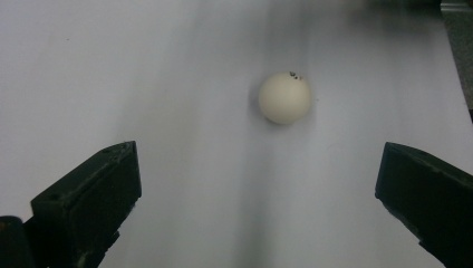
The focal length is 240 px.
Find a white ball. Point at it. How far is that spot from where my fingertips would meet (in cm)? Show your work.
Where the fingertips would meet: pixel (257, 150), depth ~ 11.4 cm
White ball: pixel (285, 92), depth ~ 17.4 cm
Ahead = object depth - fingertip depth = 17.4 - 11.4 = 6.0 cm
Right of the fingertips ~ 2.5 cm
Down from the fingertips ~ -3.8 cm
Total distance = sqrt(ahead**2 + right**2 + down**2) = sqrt(6.0**2 + 2.5**2 + (-3.8)**2) = 7.5 cm
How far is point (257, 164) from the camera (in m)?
0.194
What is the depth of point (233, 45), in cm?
23.8
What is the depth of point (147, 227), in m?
0.180
